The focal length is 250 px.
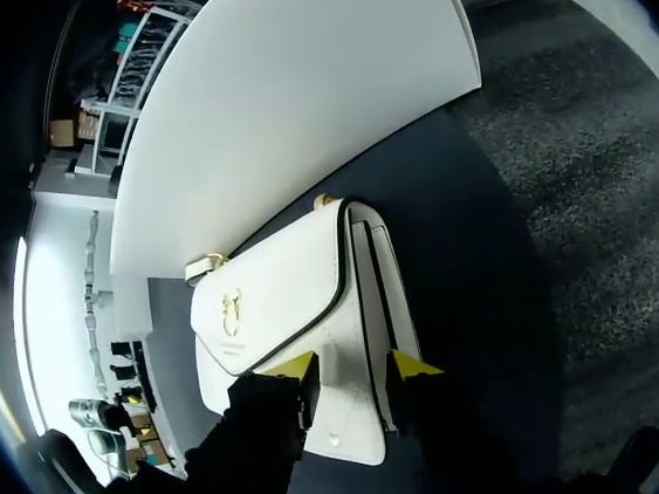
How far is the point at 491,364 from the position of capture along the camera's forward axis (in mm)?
102

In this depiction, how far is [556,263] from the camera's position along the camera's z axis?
0.086 metres

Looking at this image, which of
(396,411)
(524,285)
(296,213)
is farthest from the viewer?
(296,213)

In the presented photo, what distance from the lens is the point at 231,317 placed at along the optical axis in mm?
152

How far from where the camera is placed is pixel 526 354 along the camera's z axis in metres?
0.090

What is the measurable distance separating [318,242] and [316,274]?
15 millimetres

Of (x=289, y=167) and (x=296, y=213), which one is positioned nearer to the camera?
(x=289, y=167)

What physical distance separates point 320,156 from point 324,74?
0.069 meters

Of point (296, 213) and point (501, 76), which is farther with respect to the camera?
point (296, 213)

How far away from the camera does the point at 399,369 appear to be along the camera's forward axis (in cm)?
8.3

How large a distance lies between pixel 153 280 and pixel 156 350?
250mm

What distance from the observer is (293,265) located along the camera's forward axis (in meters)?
0.121

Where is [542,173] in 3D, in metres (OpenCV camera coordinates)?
(0.114, -0.043, 0.093)

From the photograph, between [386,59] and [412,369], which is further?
[386,59]

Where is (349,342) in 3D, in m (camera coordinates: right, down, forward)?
(0.008, 0.039, 0.097)

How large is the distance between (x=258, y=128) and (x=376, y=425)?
166mm

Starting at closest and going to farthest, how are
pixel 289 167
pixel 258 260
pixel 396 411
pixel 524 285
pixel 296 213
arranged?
pixel 396 411 → pixel 524 285 → pixel 258 260 → pixel 289 167 → pixel 296 213

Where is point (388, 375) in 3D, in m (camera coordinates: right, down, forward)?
(0.024, 0.055, 0.093)

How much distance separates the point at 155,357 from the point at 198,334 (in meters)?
0.774

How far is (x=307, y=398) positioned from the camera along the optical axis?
7.7cm

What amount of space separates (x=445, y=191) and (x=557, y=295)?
0.088 m

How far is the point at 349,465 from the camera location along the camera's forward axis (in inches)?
5.85

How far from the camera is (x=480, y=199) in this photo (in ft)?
0.386
